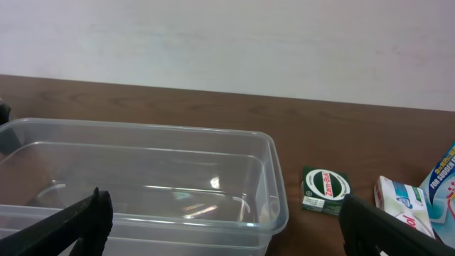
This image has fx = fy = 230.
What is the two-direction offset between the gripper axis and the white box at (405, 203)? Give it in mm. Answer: The in-plane displacement from the gripper axis to the white box at (405, 203) amounts to 214mm to the right and 124mm down.
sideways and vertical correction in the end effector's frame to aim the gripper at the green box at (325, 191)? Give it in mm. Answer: Aligning the claw with the green box at (325, 191) in the end effector's frame takes 126mm to the right and 126mm down.
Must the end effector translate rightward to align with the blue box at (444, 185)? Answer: yes
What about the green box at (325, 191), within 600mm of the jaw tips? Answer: yes
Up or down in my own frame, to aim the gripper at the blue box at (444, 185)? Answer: In the tool frame, the vertical direction toward the blue box at (444, 185) is down.
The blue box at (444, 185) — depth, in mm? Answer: Estimated at 275mm.
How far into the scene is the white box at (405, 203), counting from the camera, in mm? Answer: 272mm from the camera.
